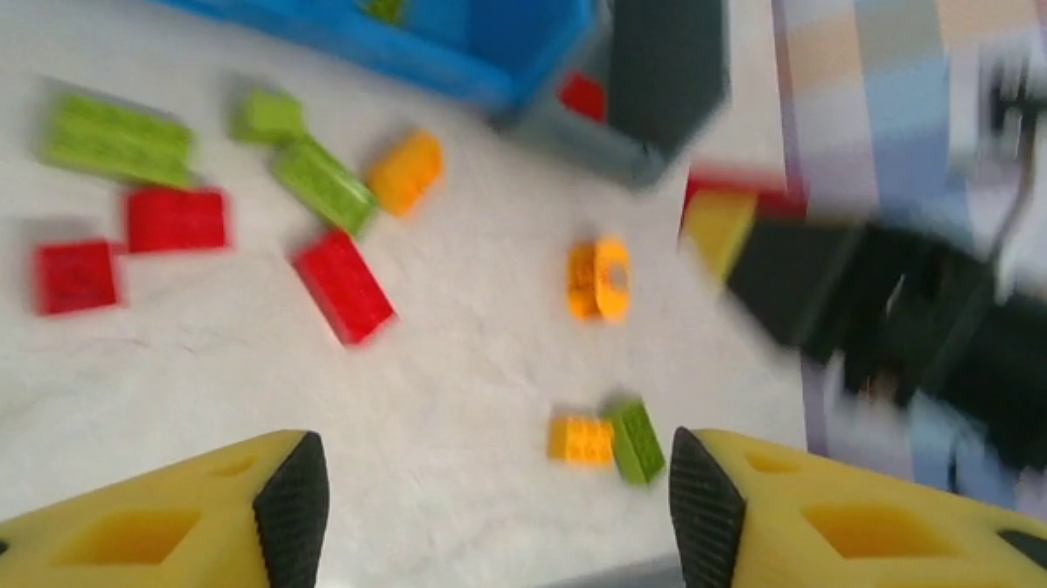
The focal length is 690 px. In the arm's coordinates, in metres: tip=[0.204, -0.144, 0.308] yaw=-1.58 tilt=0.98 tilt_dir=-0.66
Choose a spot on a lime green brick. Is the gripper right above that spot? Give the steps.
Lime green brick: pixel (93, 135)
Spot straight below the gripper: (54, 415)
Gap right in the picture ≈ -0.006 m (measured in the arm's xy plane; from this camera angle, the point appears right of the landing spot)
Gap up in the picture ≈ 0.126 m
Picture right, in the arm's axes = (cos(yaw), sin(yaw)) = (cos(-1.58), sin(-1.58)) = (-0.009, -1.000)
Picture up, in the arm's axes = (-sin(yaw), cos(yaw)) = (1.000, -0.009)
Move = gap right × picture right + gap up × picture up = -0.006 × (-0.009, -1.000) + 0.126 × (1.000, -0.009) = (0.126, 0.005) m
Target = tip + move = (0.204, -0.144) + (0.126, 0.005) = (0.330, -0.139) m
Distance to move = √(0.126² + 0.005²) = 0.126 m
Lined up (within 0.02 m)? 0.126 ≥ 0.02, so no
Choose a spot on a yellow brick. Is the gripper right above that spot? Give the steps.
Yellow brick: pixel (410, 168)
Spot straight below the gripper: (54, 415)
Gap right in the picture ≈ 0.162 m
Gap up in the picture ≈ 0.141 m
Picture right, in the arm's axes = (cos(yaw), sin(yaw)) = (cos(-1.58), sin(-1.58)) = (-0.009, -1.000)
Picture up, in the arm's axes = (-sin(yaw), cos(yaw)) = (1.000, -0.009)
Move = gap right × picture right + gap up × picture up = 0.162 × (-0.009, -1.000) + 0.141 × (1.000, -0.009) = (0.140, -0.163) m
Target = tip + move = (0.204, -0.144) + (0.140, -0.163) = (0.344, -0.307) m
Distance to move = √(0.140² + (-0.163)²) = 0.215 m
Lined up (within 0.02 m)? 0.215 ≥ 0.02, so no
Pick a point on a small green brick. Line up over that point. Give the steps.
Small green brick: pixel (306, 170)
Spot straight below the gripper: (54, 415)
Gap right in the picture ≈ 0.105 m
Gap up in the picture ≈ 0.134 m
Picture right, in the arm's axes = (cos(yaw), sin(yaw)) = (cos(-1.58), sin(-1.58)) = (-0.009, -1.000)
Picture up, in the arm's axes = (-sin(yaw), cos(yaw)) = (1.000, -0.009)
Move = gap right × picture right + gap up × picture up = 0.105 × (-0.009, -1.000) + 0.134 × (1.000, -0.009) = (0.133, -0.106) m
Target = tip + move = (0.204, -0.144) + (0.133, -0.106) = (0.337, -0.250) m
Distance to move = √(0.133² + (-0.106)²) = 0.170 m
Lined up before moving (within 0.02 m)? 0.170 ≥ 0.02, so no
